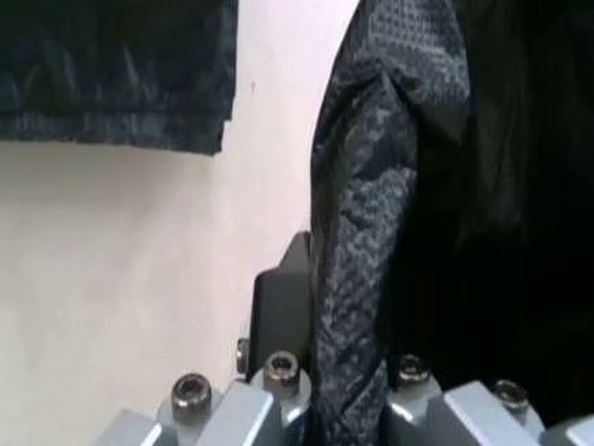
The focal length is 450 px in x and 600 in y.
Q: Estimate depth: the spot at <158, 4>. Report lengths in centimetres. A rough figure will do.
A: Somewhere near 34 cm.
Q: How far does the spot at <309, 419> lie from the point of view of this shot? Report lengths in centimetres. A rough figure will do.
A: Approximately 9 cm.
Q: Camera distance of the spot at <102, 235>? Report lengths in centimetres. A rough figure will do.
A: About 43 cm from the camera.
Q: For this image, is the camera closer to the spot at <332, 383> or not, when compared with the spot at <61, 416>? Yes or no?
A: Yes
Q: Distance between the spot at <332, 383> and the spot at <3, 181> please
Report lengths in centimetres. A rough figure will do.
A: 38 cm or so.
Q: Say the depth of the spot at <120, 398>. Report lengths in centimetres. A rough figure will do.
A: I'd estimate 48 cm.
